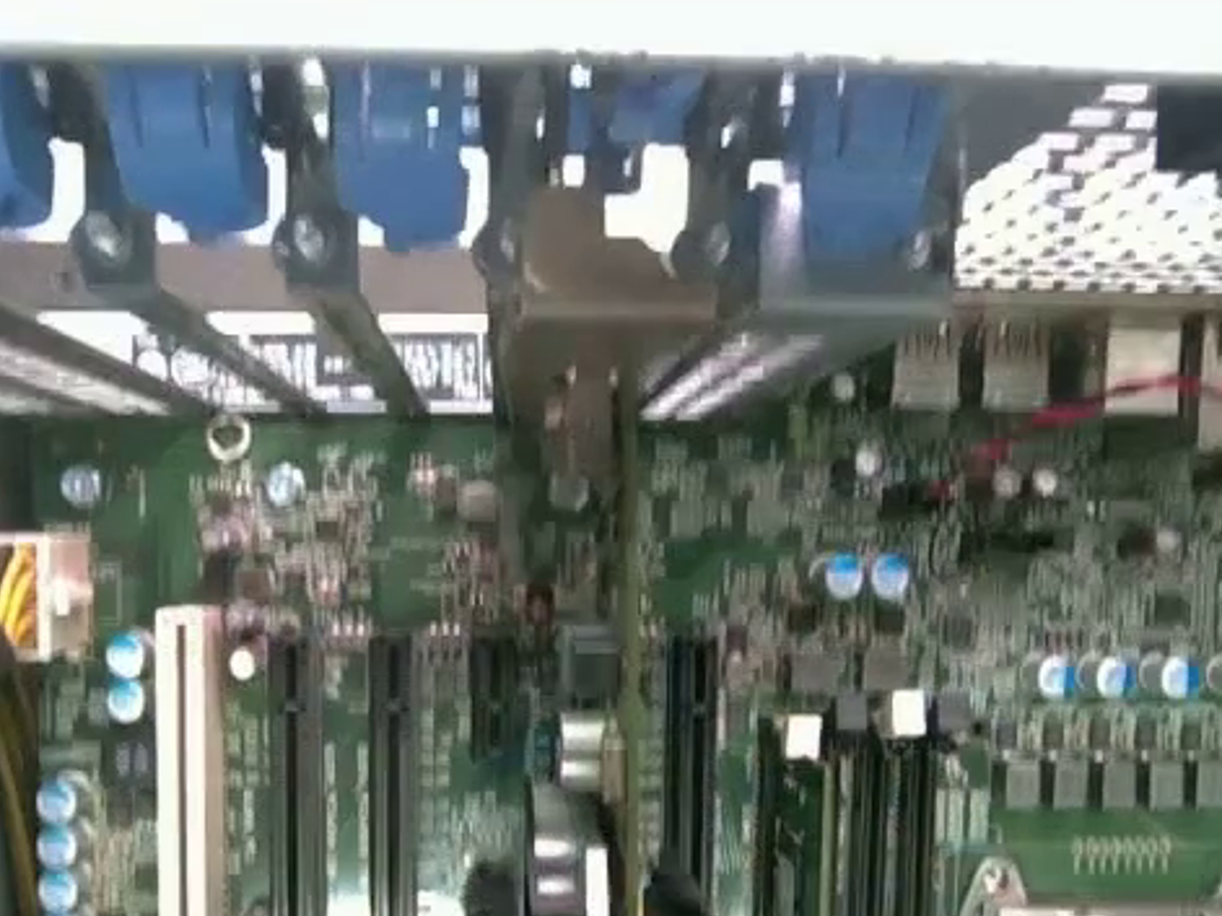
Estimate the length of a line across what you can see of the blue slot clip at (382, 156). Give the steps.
True size ≈ 1.1 cm
Opposite edges: (333, 156), (460, 156)
Size in pixels = 460 − 333 = 127 px
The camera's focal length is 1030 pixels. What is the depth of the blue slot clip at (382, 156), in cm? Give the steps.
Distance = focal length × true size / size in pixels = 1030 × 1.1 / 127 = 8.9 cm
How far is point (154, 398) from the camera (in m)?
0.182
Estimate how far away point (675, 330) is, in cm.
11.2
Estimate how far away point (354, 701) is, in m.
0.214
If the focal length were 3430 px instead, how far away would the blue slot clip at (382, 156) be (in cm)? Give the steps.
Distance = focal length × true size / size in pixels = 3430 × 1.1 / 127 = 29.7 cm
